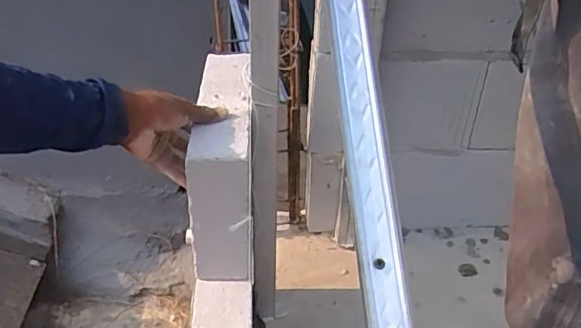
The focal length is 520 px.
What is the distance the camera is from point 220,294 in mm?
695

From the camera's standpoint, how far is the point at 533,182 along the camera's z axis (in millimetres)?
544

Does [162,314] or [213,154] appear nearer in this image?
[213,154]

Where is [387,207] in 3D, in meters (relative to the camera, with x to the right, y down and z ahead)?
(0.071, 0.032, 0.382)

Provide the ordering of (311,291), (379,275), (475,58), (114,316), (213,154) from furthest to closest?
(114,316), (311,291), (475,58), (213,154), (379,275)

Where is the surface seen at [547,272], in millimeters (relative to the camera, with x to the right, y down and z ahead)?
(268, 112, 545)

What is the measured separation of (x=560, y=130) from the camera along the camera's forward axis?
498mm

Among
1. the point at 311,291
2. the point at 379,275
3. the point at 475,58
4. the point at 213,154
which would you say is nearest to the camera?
the point at 379,275

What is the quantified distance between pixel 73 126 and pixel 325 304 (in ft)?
1.930

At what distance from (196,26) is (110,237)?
0.728 meters

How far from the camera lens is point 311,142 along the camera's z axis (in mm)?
1000

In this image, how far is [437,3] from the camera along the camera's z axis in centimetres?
83.1

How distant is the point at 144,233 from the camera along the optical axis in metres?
1.632

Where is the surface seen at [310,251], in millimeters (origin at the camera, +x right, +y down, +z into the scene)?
(39, 175, 1048)

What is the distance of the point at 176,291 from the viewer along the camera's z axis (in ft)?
5.132

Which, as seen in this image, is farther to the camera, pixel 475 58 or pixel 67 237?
pixel 67 237

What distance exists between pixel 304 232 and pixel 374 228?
714 millimetres

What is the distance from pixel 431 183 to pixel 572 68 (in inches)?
22.95

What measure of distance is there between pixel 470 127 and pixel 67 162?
1123 millimetres

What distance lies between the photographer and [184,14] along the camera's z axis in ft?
4.293

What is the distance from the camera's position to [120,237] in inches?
64.02

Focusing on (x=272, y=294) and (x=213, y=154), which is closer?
(x=213, y=154)

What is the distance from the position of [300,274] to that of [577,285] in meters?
0.560
